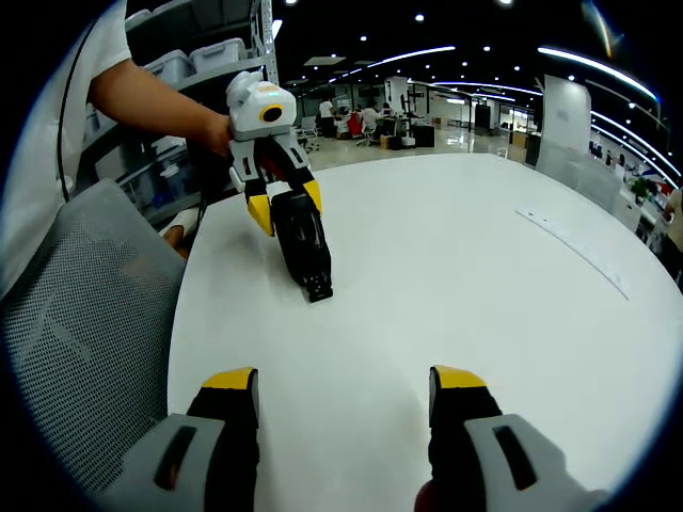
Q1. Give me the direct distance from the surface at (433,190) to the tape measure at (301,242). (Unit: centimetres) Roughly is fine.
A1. 33 centimetres

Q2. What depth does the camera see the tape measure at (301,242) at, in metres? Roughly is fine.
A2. 0.21 metres

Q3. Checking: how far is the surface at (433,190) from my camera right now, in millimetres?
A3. 419 millimetres

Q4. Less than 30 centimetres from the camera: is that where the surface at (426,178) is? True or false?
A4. False

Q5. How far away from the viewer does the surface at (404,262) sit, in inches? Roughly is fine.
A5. 10 inches

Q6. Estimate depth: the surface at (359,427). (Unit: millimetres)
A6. 122 millimetres

